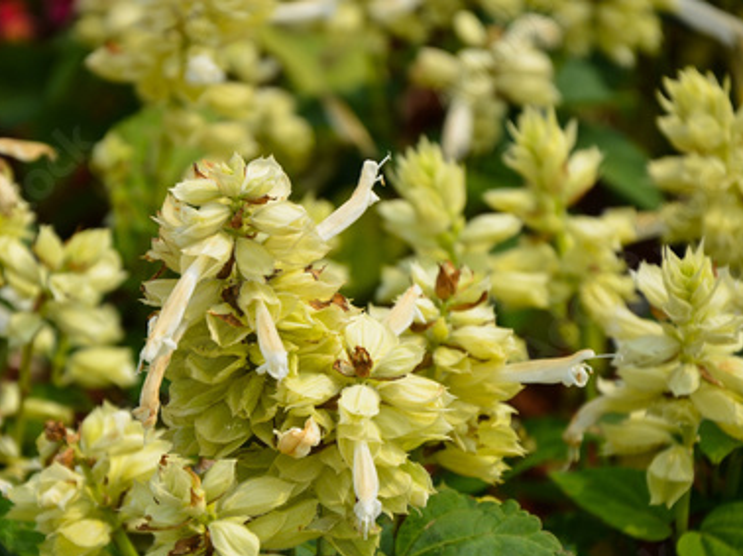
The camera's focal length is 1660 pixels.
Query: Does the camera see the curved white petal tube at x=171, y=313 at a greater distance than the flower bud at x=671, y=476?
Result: Nope.
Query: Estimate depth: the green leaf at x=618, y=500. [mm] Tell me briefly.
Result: About 431 mm.
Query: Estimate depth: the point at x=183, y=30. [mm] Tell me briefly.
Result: 516 mm.
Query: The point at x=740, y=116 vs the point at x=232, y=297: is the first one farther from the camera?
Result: Yep.
